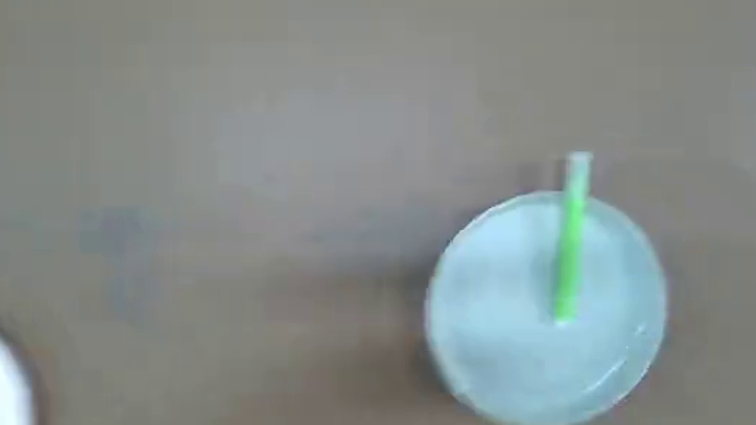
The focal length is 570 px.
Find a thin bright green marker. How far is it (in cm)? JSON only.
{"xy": [570, 237], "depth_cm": 42.7}
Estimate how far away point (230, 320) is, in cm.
44.2
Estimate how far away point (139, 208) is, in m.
0.43
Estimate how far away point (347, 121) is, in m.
0.43
